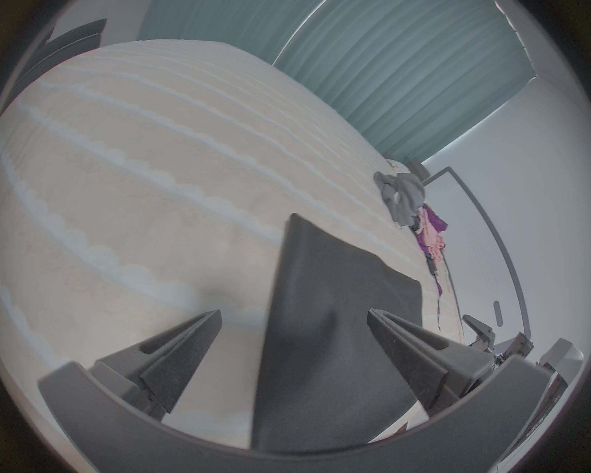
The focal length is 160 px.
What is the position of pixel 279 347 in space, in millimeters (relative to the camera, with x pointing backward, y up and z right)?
(-99, -79, -12)

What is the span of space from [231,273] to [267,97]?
42.2 centimetres

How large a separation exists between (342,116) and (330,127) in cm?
102.9

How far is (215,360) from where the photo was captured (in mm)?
78

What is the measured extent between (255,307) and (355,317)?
0.320 feet

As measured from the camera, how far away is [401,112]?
3.366 ft

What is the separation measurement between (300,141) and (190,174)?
0.749 feet

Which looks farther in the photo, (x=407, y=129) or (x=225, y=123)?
(x=407, y=129)

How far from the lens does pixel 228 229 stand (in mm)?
124

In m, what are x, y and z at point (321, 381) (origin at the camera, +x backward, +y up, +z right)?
(-0.097, -0.112, 0.020)

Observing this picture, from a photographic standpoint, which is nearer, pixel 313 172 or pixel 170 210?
pixel 170 210

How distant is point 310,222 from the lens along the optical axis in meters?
0.178

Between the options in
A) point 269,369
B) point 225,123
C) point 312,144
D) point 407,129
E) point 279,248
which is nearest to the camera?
point 269,369

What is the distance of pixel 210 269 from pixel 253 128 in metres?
0.218

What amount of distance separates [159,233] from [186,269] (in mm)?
33

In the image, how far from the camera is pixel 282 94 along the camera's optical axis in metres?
0.395

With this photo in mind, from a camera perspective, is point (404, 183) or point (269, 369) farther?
point (404, 183)

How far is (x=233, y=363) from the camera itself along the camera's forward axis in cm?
8.3

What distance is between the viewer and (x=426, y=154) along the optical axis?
1283 mm

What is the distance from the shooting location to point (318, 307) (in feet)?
0.414

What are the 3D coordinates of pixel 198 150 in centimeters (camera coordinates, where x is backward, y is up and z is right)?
(-13.8, 8.9, -10.0)

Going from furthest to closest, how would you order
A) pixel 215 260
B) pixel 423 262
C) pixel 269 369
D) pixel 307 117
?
pixel 423 262, pixel 307 117, pixel 215 260, pixel 269 369

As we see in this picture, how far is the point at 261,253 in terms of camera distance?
5.26 inches
